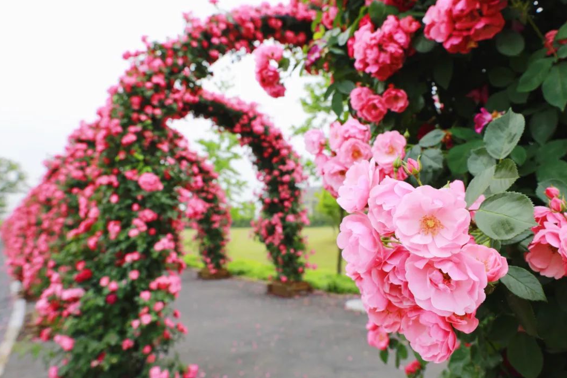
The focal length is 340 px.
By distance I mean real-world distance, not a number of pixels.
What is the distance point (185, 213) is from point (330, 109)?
215 cm

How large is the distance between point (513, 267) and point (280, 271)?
6.89 metres

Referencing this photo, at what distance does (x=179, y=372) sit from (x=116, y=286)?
3.01ft

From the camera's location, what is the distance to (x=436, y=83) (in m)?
1.10

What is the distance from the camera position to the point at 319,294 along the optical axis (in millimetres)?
7205

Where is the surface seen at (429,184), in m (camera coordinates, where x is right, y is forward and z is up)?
(0.37, 0.88, 0.01)

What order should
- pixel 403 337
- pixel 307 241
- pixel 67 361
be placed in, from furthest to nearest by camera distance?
pixel 307 241 > pixel 67 361 > pixel 403 337

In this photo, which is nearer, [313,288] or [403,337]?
[403,337]

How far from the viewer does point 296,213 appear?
7085 millimetres

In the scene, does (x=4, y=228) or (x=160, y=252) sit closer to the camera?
(x=160, y=252)

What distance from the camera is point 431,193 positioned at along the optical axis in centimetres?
46

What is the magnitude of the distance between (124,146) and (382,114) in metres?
2.54

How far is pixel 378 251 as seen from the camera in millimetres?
489

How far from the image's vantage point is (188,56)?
10.4 ft

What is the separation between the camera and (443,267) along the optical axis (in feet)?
1.45

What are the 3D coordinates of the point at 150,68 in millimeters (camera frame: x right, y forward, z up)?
(-1190, 3059, 1084)

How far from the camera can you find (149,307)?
2738 mm

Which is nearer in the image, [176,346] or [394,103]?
[394,103]

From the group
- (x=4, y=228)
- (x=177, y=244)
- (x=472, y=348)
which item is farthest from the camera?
(x=4, y=228)

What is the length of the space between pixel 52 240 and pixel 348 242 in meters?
5.12

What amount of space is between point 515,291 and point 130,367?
3.14m

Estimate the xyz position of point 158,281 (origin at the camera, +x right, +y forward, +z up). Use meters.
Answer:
(-1.02, 2.80, -0.76)

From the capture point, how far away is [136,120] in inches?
117
